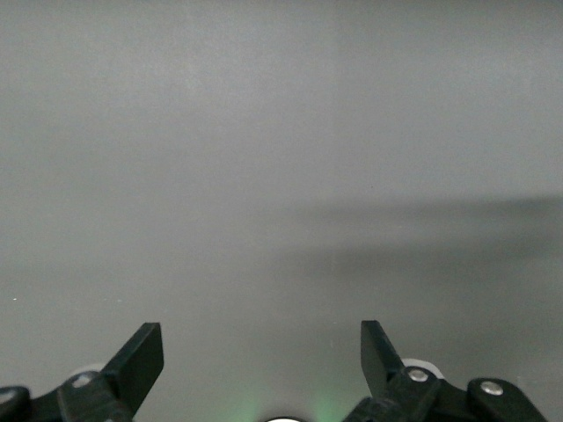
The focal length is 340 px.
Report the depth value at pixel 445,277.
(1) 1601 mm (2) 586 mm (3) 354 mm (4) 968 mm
2

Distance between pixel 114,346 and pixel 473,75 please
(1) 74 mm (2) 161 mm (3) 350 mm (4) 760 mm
4

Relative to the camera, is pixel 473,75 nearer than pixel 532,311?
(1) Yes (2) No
1

